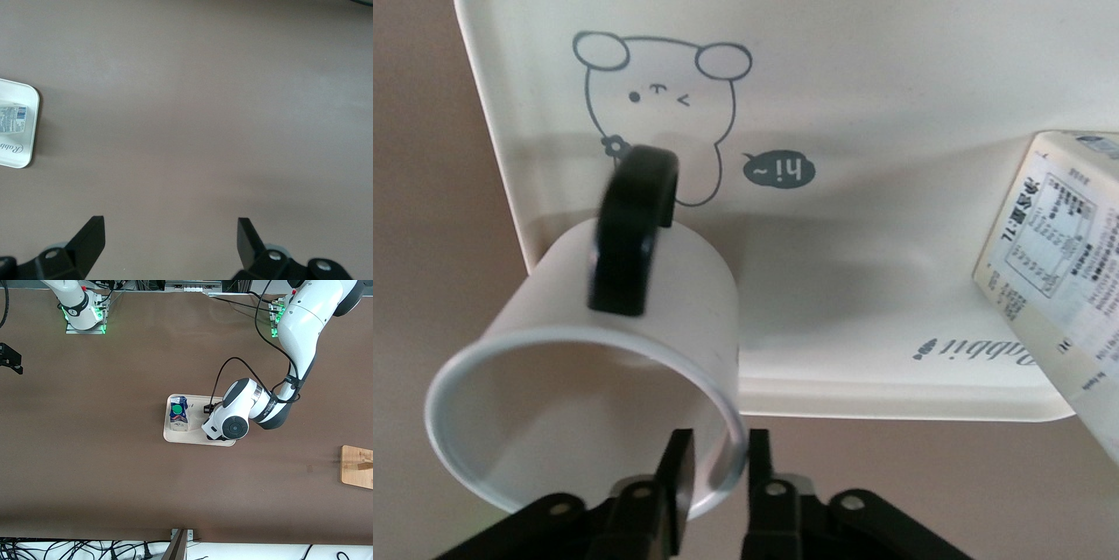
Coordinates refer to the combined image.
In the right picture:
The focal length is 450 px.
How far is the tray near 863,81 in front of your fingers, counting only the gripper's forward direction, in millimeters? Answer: 7 mm
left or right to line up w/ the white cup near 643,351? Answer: left
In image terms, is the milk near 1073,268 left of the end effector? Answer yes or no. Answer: no
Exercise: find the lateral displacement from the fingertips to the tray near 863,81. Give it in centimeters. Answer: right: 5.1 cm
